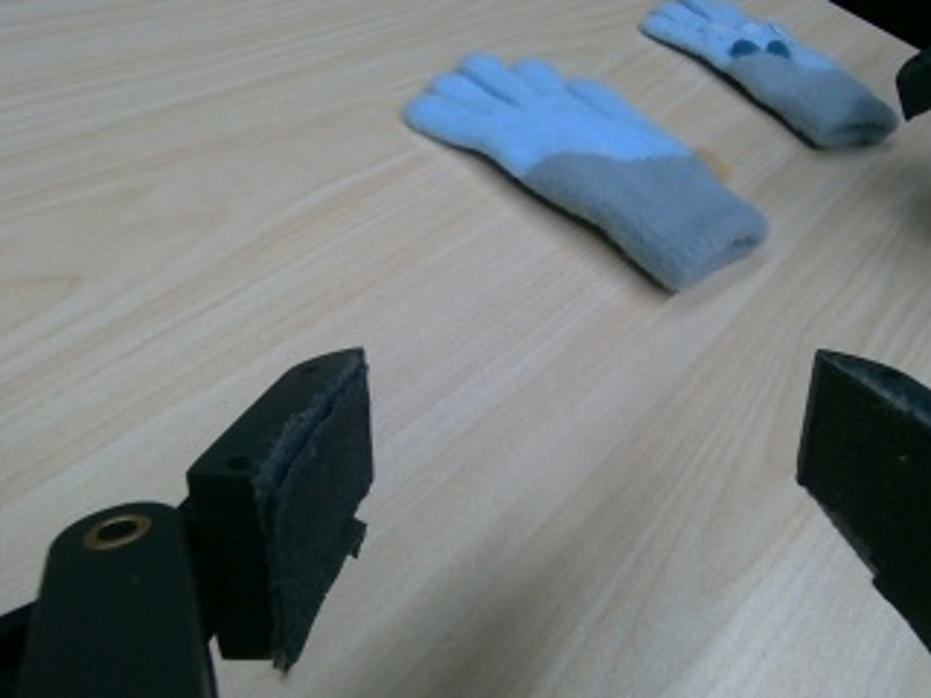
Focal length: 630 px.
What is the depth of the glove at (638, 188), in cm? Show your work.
True span: about 13.2 cm
Opposite edges: (456, 73), (744, 255)
Span in pixels = sqrt((744 - 456)^2 + (255 - 73)^2) = 341 px
Depth = focal length * true span / span in pixels = 630 * 13.2 / 341 = 24.4 cm
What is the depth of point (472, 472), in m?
0.15
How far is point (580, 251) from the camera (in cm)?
21.0
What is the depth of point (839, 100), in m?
0.29
